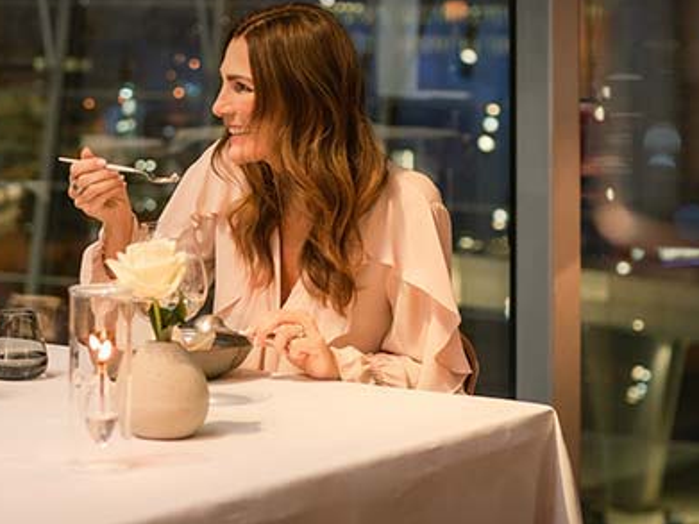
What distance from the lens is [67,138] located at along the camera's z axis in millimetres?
4584

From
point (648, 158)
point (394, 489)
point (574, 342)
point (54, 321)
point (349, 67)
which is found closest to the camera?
point (648, 158)

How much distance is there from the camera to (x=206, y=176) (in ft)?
9.18

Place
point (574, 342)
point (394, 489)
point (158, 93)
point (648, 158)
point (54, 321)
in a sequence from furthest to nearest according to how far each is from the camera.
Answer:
1. point (158, 93)
2. point (574, 342)
3. point (54, 321)
4. point (394, 489)
5. point (648, 158)

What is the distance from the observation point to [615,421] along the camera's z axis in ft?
13.8

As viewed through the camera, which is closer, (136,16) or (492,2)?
(492,2)

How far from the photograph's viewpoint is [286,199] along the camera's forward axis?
8.81 feet

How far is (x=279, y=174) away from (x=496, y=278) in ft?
4.08

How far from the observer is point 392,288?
8.65 ft

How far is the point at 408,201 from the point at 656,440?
1.89 metres

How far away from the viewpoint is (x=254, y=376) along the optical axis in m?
2.33

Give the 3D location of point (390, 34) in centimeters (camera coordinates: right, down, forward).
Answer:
(10, -58, 402)

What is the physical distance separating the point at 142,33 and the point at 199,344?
2469 millimetres

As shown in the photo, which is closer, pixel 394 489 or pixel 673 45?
pixel 673 45

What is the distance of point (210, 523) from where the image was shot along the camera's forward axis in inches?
57.7

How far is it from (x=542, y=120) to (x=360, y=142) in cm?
86

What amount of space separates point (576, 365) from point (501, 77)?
71 cm

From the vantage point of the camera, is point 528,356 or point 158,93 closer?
point 528,356

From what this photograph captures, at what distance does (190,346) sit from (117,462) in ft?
1.59

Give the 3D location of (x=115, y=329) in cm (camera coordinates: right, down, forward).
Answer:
(-25, 7, 168)

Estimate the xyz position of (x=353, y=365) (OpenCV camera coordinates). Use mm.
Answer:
(4, 159, 2409)

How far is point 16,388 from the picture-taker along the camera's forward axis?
211cm

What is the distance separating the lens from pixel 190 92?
433 centimetres
